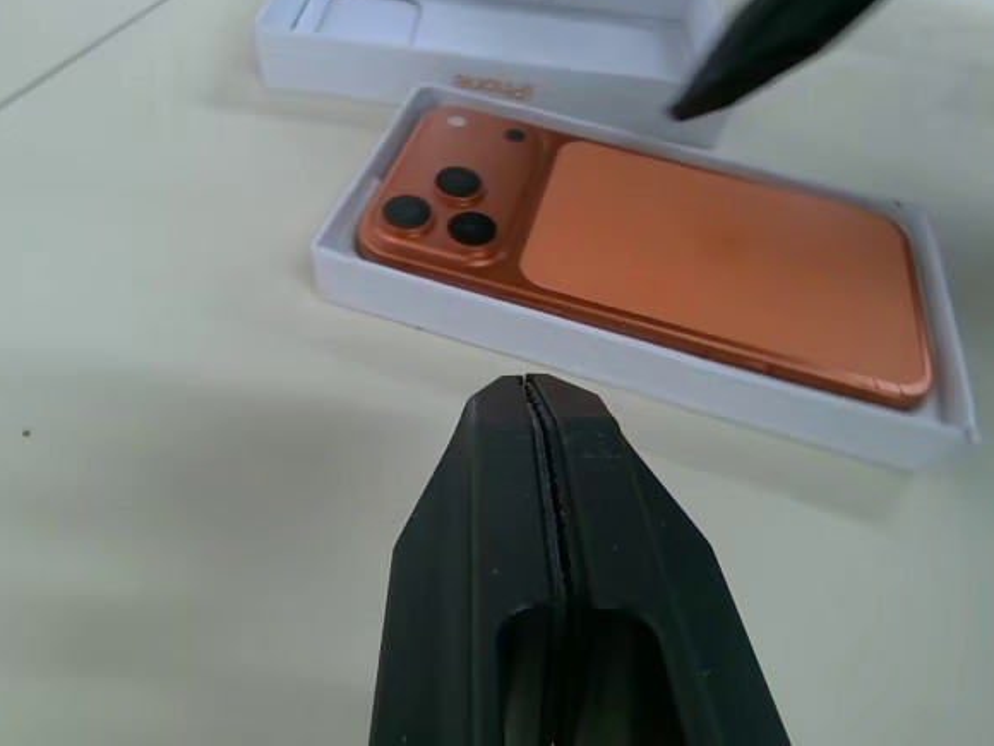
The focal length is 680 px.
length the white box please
approx. 175 mm

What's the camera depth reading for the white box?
approx. 185 mm

